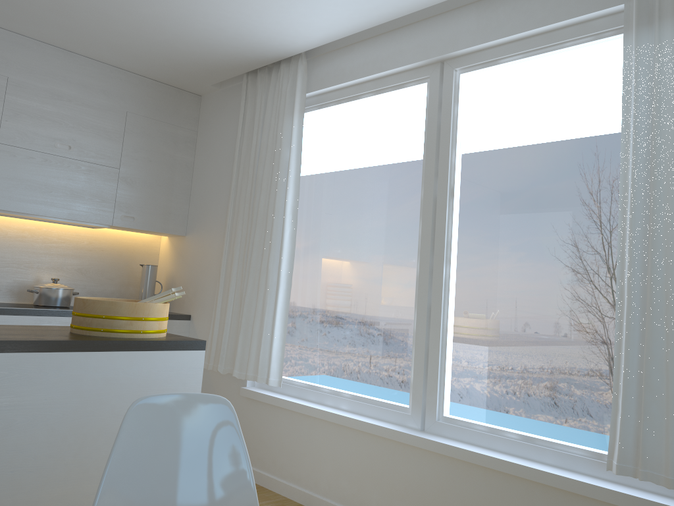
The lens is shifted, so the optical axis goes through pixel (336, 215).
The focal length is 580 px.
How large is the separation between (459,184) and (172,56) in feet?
7.27

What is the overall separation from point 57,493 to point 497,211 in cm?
213

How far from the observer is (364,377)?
3230 millimetres

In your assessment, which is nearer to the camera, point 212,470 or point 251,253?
point 212,470

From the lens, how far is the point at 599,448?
2.32 meters

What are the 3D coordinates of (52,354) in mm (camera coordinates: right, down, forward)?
(-961, 466, 1971)

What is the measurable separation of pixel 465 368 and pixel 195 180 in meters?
2.73

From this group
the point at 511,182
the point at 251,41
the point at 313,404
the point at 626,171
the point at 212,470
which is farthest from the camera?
the point at 251,41

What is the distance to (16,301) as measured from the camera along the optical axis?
4070 mm

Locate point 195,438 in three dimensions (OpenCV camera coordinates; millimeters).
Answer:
(-354, 554, 1452)

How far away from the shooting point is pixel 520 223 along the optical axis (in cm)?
271

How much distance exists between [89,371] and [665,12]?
2.52 m

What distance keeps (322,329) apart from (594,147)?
184 centimetres

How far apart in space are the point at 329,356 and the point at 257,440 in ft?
2.47

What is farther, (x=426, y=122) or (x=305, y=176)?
(x=305, y=176)

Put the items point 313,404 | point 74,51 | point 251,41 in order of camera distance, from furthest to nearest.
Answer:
1. point 74,51
2. point 251,41
3. point 313,404

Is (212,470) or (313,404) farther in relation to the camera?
(313,404)

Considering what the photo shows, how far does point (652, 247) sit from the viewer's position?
2120 millimetres

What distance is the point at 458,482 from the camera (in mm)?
2630

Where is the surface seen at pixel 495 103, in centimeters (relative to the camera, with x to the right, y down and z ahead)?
(79, -56, 290)

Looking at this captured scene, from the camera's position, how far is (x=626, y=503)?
210cm

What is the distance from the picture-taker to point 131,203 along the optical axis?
430 centimetres

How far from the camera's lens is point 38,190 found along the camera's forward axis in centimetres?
384
